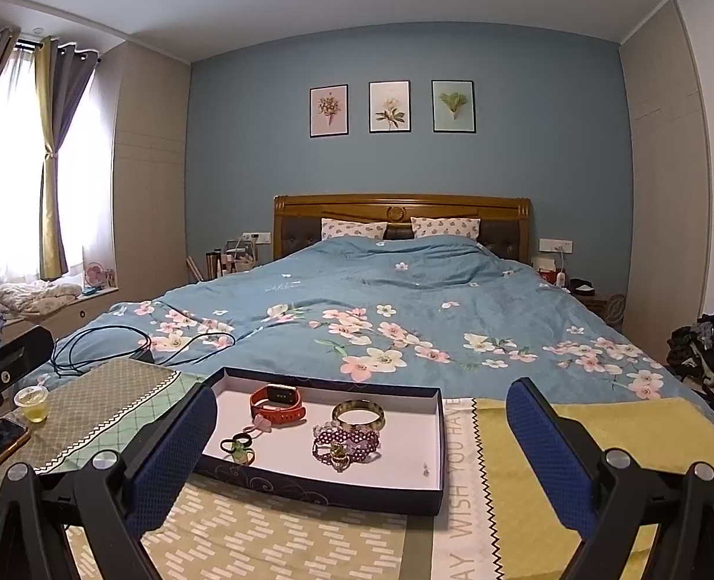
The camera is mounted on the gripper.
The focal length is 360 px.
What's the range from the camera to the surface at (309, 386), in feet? 1.5 ft.
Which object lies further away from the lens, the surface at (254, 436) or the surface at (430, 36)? The surface at (430, 36).
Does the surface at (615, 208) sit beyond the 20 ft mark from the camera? No.
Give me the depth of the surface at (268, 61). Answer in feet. 7.9 ft.
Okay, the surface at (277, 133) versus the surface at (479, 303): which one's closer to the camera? The surface at (479, 303).
